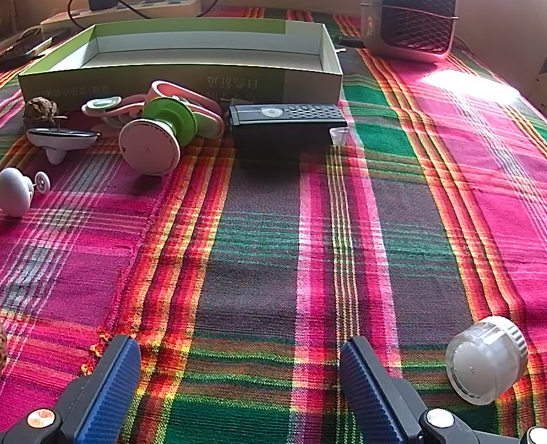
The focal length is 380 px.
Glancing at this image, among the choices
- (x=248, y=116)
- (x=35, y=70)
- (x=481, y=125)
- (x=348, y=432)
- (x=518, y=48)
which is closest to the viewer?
(x=348, y=432)

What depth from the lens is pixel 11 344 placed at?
11.2cm

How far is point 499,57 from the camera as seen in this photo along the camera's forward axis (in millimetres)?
583

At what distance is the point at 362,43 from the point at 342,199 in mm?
316

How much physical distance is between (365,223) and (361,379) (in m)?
0.09

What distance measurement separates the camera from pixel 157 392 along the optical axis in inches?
4.26

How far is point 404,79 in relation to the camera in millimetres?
341

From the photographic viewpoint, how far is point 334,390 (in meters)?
0.12

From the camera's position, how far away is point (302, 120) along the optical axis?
0.666ft

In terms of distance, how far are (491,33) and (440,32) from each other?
0.32 metres

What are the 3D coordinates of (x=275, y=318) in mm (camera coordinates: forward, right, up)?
(134, 1, -35)

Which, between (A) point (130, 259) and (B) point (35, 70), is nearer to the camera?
(A) point (130, 259)

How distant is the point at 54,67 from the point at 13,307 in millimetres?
245

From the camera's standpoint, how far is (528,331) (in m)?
0.14

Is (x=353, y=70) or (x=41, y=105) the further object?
(x=353, y=70)

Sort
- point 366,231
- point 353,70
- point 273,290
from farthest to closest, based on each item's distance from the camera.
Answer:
1. point 353,70
2. point 366,231
3. point 273,290

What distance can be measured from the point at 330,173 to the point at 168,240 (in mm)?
96

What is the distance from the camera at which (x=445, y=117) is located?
11.11 inches

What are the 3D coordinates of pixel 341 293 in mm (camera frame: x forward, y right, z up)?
(144, 27, -28)

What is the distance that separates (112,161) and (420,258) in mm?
172

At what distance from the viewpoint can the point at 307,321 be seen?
0.439 feet

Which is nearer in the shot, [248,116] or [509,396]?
[509,396]

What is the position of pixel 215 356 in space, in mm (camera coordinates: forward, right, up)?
(121, -19, -46)
